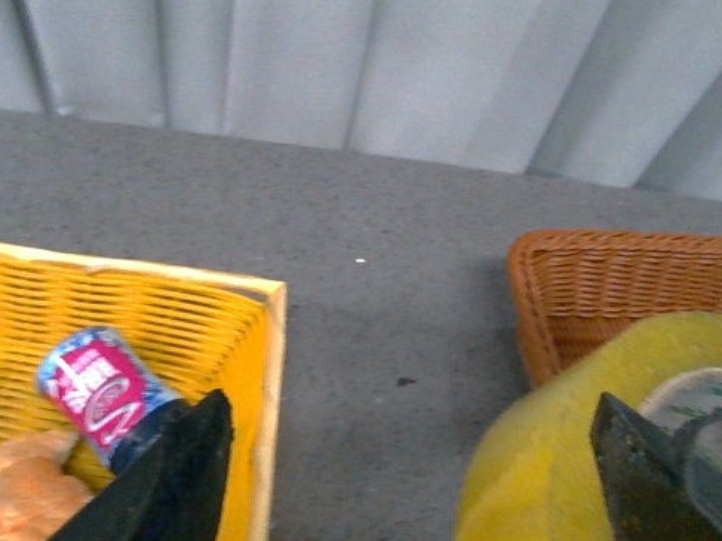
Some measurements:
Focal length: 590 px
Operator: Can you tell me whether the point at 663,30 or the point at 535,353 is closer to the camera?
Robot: The point at 535,353
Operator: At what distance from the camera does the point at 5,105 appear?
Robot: Roughly 46.2 centimetres
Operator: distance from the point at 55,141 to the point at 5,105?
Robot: Roughly 5.3 centimetres
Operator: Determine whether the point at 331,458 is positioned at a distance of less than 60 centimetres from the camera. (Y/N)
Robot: Y
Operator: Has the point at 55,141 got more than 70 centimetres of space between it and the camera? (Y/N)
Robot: N
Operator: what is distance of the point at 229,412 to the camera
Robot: Roughly 9.6 centimetres
